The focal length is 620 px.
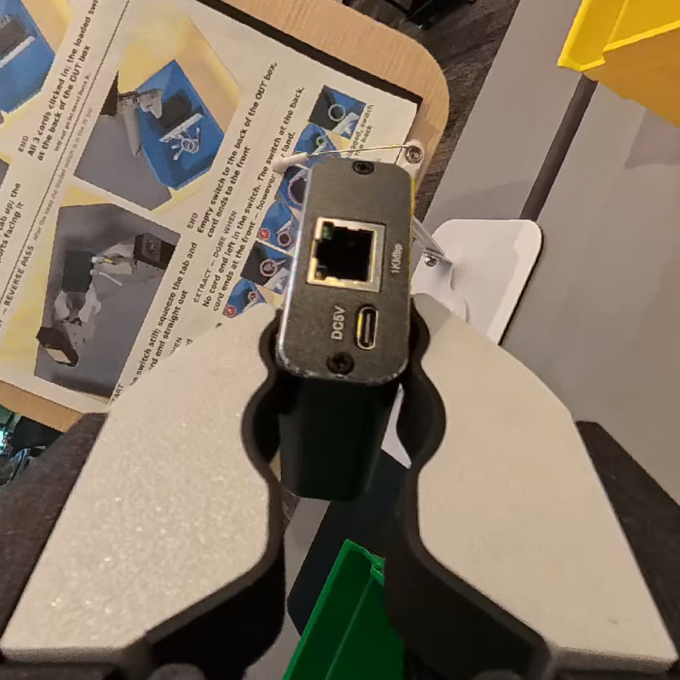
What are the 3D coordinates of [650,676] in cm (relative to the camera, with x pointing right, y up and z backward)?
(3.1, -3.4, -6.1)

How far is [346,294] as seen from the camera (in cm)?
10.8

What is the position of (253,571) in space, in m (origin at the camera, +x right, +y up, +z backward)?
(-0.010, -0.026, -0.070)

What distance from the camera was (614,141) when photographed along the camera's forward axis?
1.500 feet

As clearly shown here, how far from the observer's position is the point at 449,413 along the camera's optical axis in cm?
9.4

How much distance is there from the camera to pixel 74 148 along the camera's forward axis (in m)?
0.412

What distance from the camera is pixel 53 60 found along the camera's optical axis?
41.1 centimetres

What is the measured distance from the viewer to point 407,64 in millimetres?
426

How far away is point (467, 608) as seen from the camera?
0.218 ft

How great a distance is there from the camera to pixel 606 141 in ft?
1.524

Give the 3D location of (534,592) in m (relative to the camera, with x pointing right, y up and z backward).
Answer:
(0.022, -0.028, -0.068)

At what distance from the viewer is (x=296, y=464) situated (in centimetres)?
12.3
